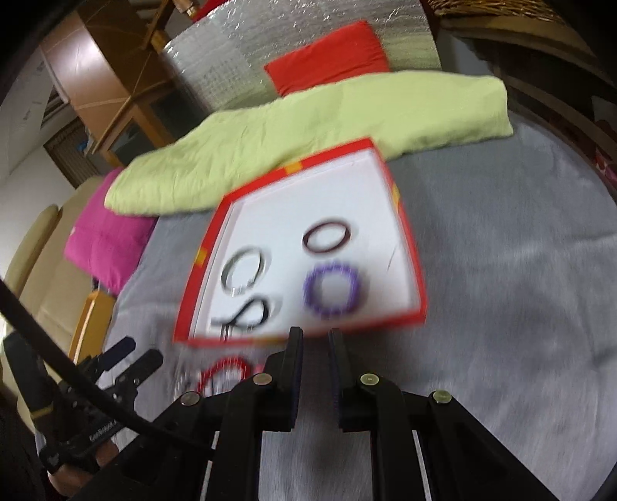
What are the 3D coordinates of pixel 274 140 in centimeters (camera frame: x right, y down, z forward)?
(-6.3, -21.7, 34.6)

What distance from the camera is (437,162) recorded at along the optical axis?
0.266m

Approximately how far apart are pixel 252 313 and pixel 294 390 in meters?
0.169

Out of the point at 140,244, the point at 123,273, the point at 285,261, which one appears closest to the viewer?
the point at 285,261

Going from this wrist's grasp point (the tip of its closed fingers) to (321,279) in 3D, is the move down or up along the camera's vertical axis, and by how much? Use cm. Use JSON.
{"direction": "up", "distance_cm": 2.9}

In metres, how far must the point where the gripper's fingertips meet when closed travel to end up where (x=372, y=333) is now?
0.070

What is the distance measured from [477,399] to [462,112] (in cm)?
34.5

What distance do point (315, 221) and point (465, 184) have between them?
190 mm

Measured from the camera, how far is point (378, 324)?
0.161 m

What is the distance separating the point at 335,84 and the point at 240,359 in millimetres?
480

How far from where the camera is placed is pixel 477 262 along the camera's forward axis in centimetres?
17.4

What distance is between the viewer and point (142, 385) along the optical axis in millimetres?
249

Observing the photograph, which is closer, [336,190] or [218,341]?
[218,341]

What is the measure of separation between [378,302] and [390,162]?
0.222 m

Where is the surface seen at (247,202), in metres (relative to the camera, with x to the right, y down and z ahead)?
(-0.110, -0.117, 0.379)

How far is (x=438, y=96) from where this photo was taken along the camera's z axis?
0.777 feet

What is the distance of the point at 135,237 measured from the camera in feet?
1.588

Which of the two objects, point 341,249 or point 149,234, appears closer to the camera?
point 341,249

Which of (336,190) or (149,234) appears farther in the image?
(149,234)

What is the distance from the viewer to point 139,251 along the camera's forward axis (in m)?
0.493

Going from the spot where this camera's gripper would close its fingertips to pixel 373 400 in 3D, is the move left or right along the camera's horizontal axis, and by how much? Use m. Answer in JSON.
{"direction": "right", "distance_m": 0.020}

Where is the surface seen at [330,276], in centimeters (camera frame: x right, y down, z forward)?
(1.7, 0.5, 22.1)

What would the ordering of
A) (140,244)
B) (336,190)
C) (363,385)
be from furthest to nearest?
(140,244) > (336,190) > (363,385)

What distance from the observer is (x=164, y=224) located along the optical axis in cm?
49.7

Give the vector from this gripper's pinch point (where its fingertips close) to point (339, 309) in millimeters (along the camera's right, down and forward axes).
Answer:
(22, -5, 67)

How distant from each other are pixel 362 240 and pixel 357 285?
5.3 centimetres

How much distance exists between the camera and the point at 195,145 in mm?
492
